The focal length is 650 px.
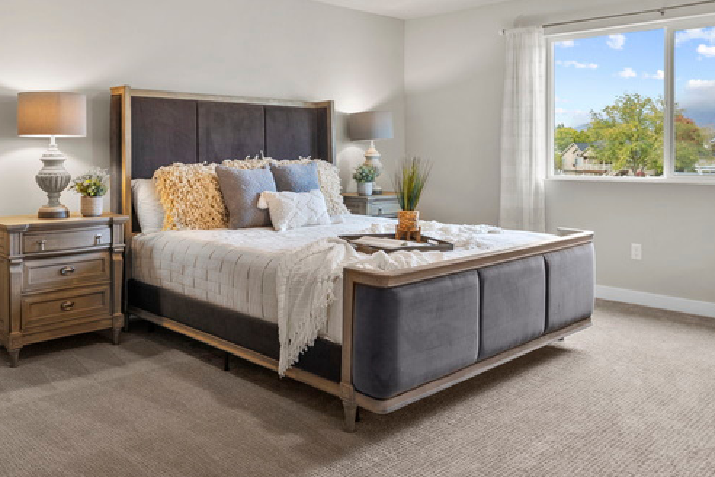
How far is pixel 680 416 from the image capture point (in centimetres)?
330

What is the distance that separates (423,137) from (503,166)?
104cm

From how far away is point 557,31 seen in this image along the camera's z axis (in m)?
5.58

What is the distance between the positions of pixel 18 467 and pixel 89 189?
1.85m

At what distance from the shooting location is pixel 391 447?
2.85m

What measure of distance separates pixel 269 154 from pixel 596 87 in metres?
2.84

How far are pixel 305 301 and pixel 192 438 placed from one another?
0.75 metres

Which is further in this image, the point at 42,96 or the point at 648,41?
the point at 648,41

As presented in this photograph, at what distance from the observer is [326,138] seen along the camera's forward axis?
18.6 ft

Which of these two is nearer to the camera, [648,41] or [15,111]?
[15,111]

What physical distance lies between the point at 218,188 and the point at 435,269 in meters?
1.92

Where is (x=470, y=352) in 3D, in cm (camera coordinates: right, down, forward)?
(52, 52, 331)

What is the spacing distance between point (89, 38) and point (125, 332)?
2008 mm

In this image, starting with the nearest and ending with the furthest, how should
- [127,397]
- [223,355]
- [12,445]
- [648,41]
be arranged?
1. [12,445]
2. [127,397]
3. [223,355]
4. [648,41]

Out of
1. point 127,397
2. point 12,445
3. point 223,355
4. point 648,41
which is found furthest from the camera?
point 648,41

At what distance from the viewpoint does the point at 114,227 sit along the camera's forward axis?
3.94 metres

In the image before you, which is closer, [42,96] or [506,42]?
[42,96]

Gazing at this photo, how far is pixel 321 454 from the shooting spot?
274 cm

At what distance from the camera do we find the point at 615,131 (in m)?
5.61

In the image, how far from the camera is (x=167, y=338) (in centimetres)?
422

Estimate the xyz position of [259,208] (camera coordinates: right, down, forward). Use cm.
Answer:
(-68, -22, 440)

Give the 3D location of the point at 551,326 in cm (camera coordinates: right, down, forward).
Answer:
(108, 47, 397)

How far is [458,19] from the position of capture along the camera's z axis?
620 cm
